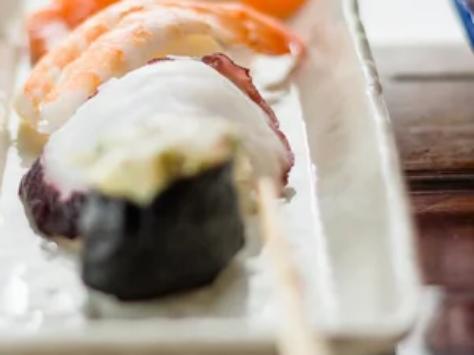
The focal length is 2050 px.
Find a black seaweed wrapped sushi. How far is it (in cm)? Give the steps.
Pixel: (162, 209)
Edge pixels: (114, 295), (213, 119)
Apparent size = √((213 − 114)² + (295 − 119)²) = 202 px
Actual size ≈ 4.4 cm
Depth = focal length × actual size / apparent size = 2050 × 4.4 / 202 = 44.7 cm
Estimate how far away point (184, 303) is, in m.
0.458
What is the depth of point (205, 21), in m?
0.561
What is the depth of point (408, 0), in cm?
67.3
